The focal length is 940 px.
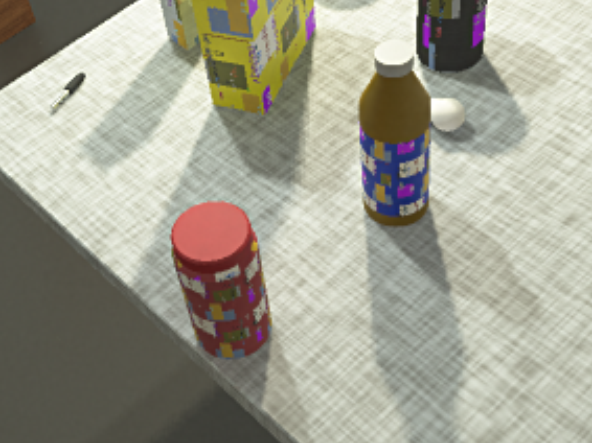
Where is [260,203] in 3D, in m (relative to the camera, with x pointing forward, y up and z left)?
(0.894, 0.017, 0.034)

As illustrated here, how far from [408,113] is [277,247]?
0.589 ft

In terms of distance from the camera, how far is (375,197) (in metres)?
0.842

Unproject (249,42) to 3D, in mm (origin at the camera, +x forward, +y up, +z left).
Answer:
(896, 171, 44)

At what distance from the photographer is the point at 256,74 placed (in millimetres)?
926

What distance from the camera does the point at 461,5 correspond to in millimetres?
913

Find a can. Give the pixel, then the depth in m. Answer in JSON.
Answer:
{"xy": [450, 5], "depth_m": 0.913}

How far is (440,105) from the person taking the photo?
914mm

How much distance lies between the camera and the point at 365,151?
810 mm

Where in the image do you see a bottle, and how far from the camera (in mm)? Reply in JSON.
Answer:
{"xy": [396, 138], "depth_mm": 776}

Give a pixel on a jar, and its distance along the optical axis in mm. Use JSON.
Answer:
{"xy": [222, 278], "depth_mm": 699}

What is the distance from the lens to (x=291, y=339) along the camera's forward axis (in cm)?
79.6

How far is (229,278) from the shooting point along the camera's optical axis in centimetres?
70.0

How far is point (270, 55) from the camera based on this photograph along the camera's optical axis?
94.3 cm
